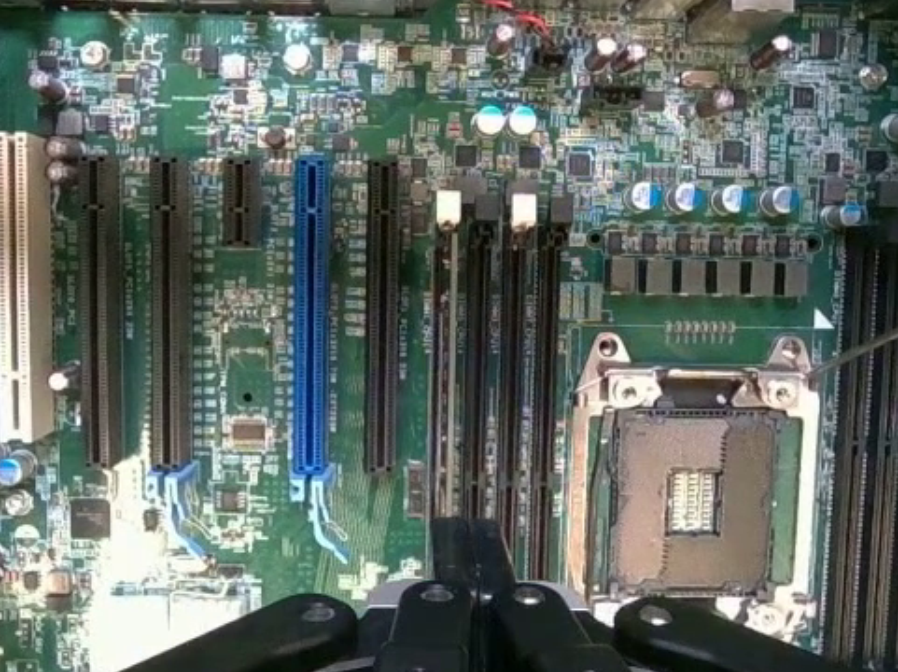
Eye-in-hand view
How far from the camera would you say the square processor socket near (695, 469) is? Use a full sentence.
Seen from the camera, the square processor socket near (695, 469) lies at a depth of 221 millimeters.
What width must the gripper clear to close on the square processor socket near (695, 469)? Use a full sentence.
Width-wise, the square processor socket near (695, 469) comes in at 48 millimeters.
